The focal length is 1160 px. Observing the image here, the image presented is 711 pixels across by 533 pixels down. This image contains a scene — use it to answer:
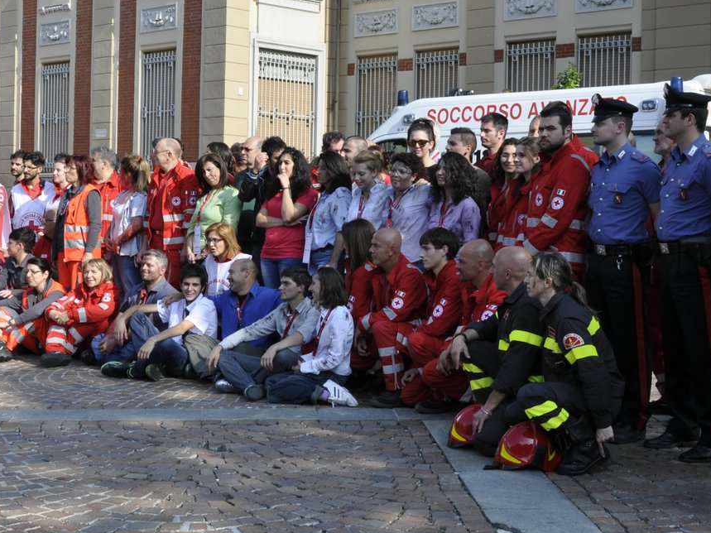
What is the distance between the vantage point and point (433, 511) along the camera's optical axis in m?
6.02

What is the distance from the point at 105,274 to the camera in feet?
36.6

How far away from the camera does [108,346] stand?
10597mm

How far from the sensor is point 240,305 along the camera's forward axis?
10.2m

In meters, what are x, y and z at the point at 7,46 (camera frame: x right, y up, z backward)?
(-8.82, 5.57, -28.83)

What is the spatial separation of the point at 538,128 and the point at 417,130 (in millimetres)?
1925

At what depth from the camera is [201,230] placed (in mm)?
11010

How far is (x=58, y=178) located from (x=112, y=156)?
27.8 inches

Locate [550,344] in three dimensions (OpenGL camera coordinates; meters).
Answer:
(1.14, -0.46, -6.86)

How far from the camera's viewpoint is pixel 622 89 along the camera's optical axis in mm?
15207

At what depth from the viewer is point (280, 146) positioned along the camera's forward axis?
1088 centimetres

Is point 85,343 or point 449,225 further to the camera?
point 85,343

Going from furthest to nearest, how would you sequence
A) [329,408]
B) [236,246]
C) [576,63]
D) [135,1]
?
[135,1]
[576,63]
[236,246]
[329,408]

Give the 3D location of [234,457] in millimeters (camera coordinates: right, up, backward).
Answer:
(-744, -1171, -7121)

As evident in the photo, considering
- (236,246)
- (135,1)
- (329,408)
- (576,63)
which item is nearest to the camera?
(329,408)

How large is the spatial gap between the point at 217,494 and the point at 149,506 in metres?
0.41

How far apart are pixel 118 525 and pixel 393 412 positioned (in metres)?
3.32

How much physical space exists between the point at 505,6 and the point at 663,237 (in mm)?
15627

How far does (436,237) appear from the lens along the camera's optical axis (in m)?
8.74

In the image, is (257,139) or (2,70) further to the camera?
(2,70)

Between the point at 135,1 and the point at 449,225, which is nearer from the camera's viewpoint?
the point at 449,225

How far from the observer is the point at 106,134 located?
26525 mm

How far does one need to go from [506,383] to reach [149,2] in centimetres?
2018
